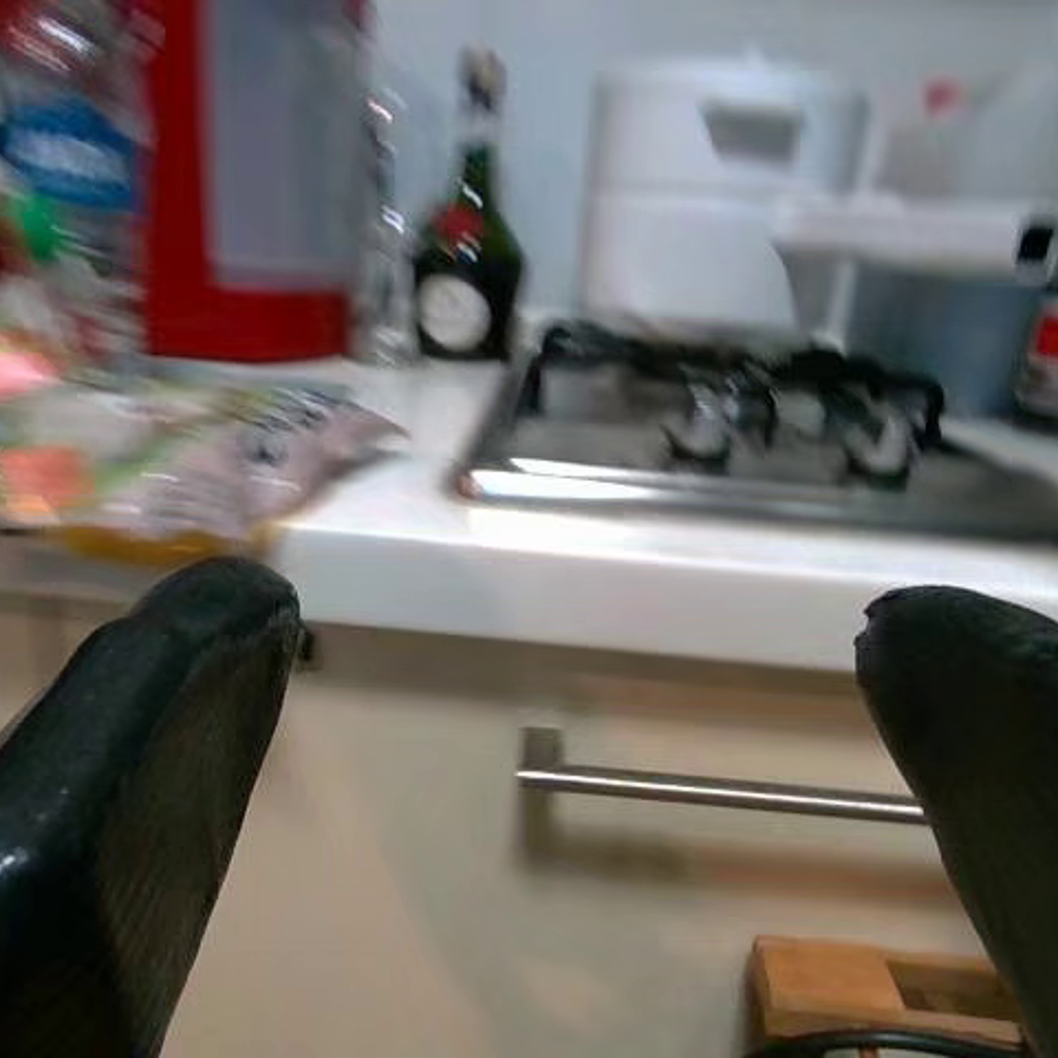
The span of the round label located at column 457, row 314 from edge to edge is 6.4 cm.
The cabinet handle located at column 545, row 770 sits 33.0 cm from the camera.
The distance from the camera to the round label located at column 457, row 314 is 70.6 cm.
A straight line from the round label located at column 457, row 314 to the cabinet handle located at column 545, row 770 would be 45.9 cm long.
